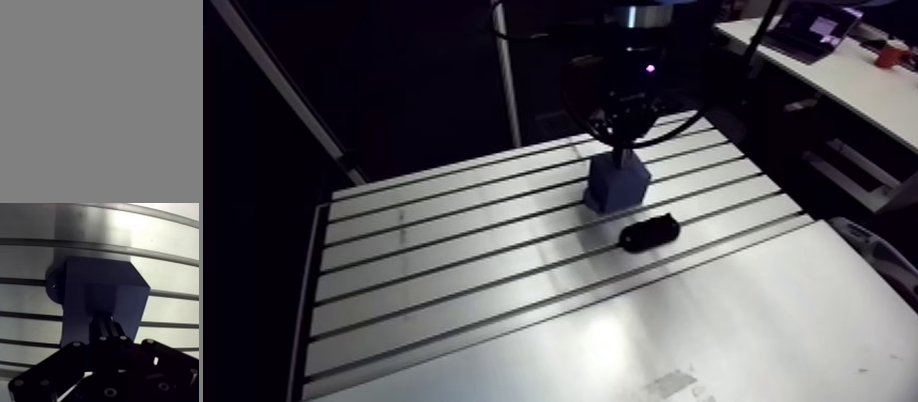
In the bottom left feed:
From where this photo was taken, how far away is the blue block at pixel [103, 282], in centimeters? I'd say 17.2 centimeters.
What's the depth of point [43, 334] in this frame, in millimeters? Close to 274 millimeters.
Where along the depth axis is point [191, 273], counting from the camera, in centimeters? 25.3 centimeters.
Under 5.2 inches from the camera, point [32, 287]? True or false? false
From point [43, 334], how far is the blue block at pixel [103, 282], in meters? Best guess: 0.145 meters.
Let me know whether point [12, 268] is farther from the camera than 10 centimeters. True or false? true
